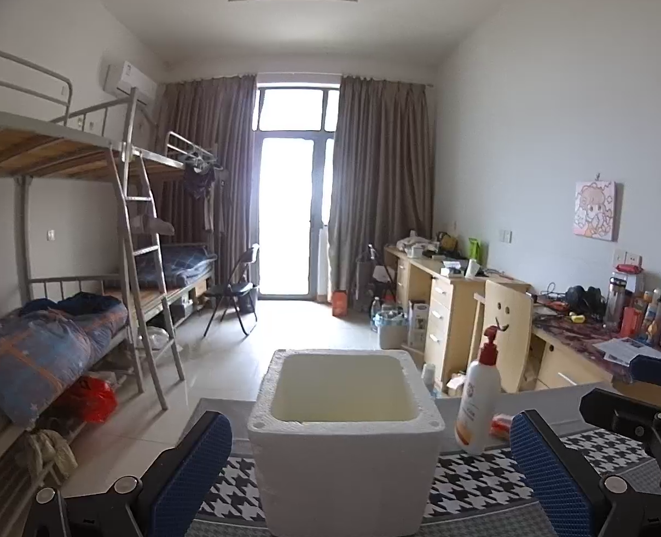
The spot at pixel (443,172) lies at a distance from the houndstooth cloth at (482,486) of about 12 feet.
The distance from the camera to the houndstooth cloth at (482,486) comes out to 1 foot.
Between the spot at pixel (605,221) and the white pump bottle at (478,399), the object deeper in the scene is the spot at pixel (605,221).
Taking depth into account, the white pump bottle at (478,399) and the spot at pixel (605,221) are 5 feet apart.
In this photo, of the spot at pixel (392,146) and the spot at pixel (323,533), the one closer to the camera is the spot at pixel (323,533).
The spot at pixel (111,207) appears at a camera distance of 10 feet.
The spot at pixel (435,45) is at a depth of 10 feet.
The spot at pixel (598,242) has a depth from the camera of 4 feet.
